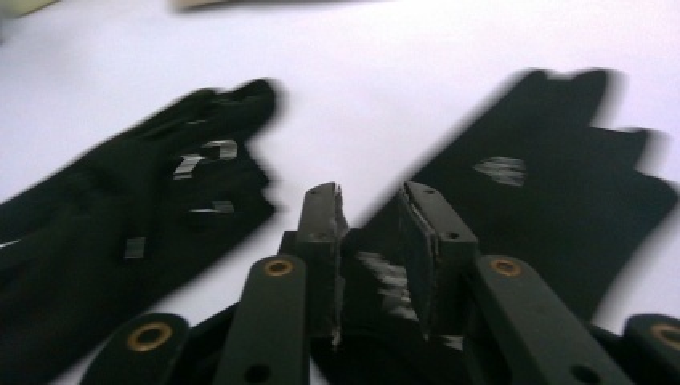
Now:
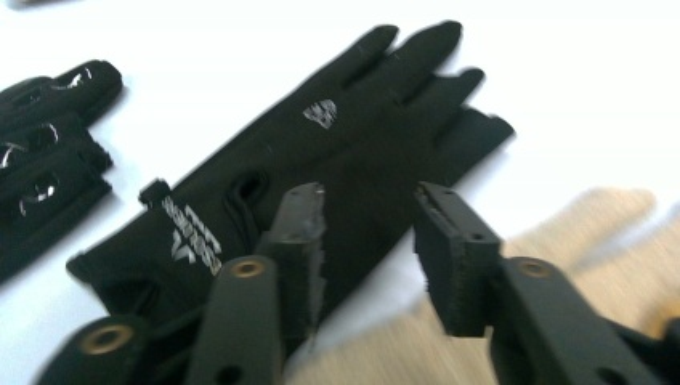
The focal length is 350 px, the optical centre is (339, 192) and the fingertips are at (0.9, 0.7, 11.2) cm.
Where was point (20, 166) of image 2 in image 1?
[202, 177]
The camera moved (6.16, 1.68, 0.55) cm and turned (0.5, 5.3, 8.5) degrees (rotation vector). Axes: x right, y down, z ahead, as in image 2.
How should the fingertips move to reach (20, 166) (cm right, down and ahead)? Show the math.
Match in image 1: (202, 177)
Lens distortion: small
Corrected for the turn = (202, 177) rotated by (-0.5, -5.3, -8.5) degrees = (163, 203)
Disparity in x = 163 - 20 = 143 px
Pixels from centre = 163 - 339 = -176 px
Depth = (focal length * move right - pixels from centre * move ahead) / disparity = (350 * 6.16 - (-176) * 0.55) / 143 = (2156 - (-96.8)) / 143 = 2252.8 / 143 = 15.8 cm
Right of the camera ~ -14.6 cm
Down from the camera ~ -1.2 cm
From the fingertips = (right, down, depth) - fingertips = (-14.6, -1.2, 15.8) - (0.9, 0.7, 11.2) = (-15.5, -1.9, 4.6) cm
Between the fingers? no
